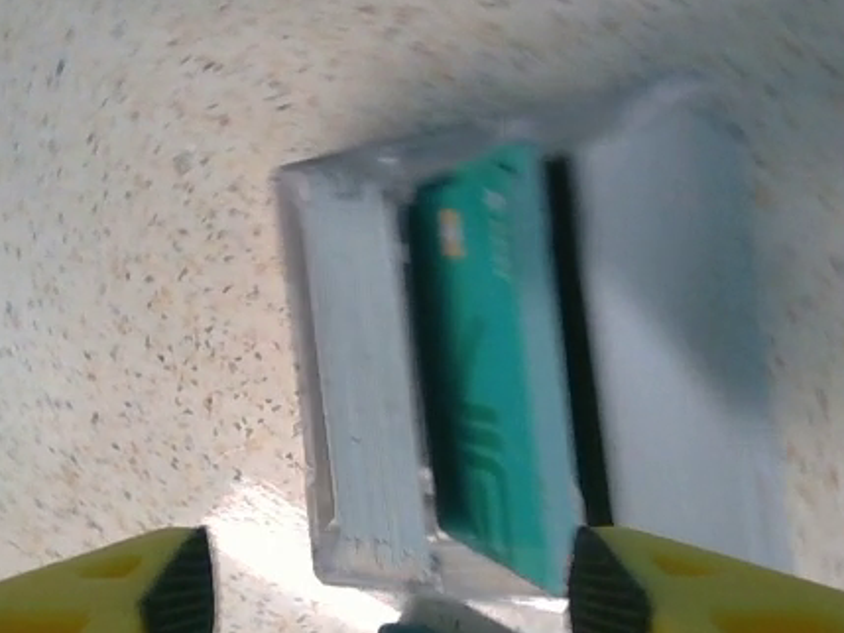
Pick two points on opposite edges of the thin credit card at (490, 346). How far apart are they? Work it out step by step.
Physical span ≈ 8.8 cm
Edge pixels: (471, 164), (515, 573)
Apparent span = √((515 - 471)² + (573 - 164)²) = 411 px
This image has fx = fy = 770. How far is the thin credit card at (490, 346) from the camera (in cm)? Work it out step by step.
Distance from the camera = focal length × physical span / apparent span = 770 × 8.8 / 411 = 16.5 cm
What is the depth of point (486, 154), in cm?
16.3
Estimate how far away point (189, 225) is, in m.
0.25
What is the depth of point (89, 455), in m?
0.27
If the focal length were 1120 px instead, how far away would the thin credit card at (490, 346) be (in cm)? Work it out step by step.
Distance from the camera = focal length × physical span / apparent span = 1120 × 8.8 / 411 = 24.0 cm
